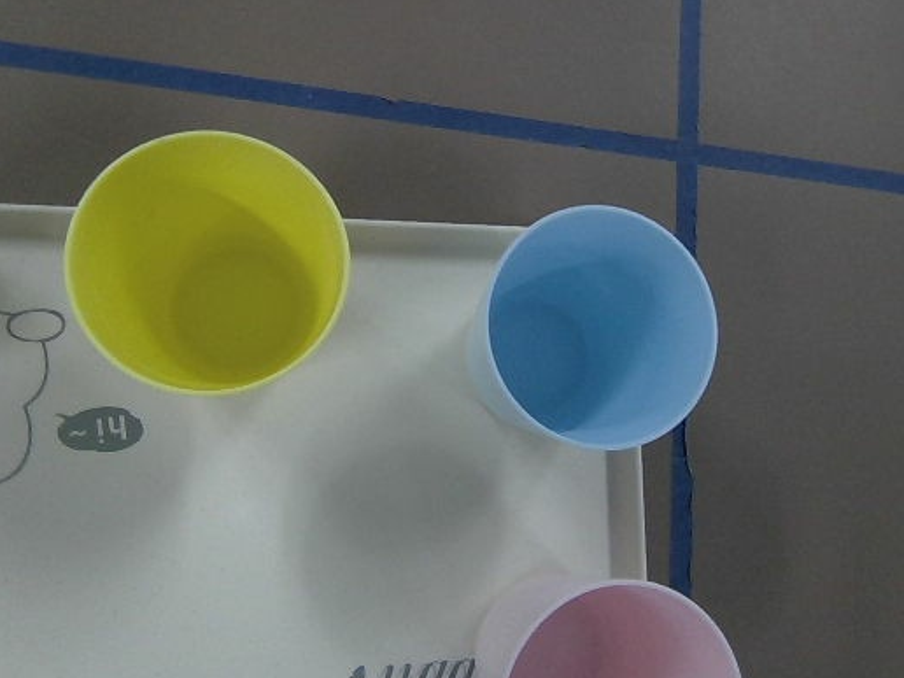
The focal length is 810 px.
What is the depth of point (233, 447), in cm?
30.2
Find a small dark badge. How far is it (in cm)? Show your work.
Position in the image: (100, 430)
Edges: (101, 407), (101, 452)
Apparent size = 452 − 407 = 45 px
Physical size ≈ 1.6 cm
Distance from the camera = focal length × physical size ÷ apparent size = 810 × 1.6 ÷ 45 = 28.8 cm
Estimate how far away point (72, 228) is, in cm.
22.2
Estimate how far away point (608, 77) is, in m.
0.360
